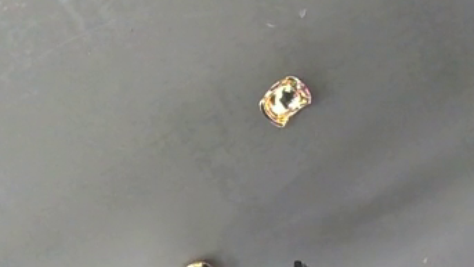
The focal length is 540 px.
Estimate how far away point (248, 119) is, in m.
0.14
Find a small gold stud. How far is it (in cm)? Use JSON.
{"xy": [288, 96], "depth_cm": 14.0}
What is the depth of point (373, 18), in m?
0.13
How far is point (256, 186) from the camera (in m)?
0.15
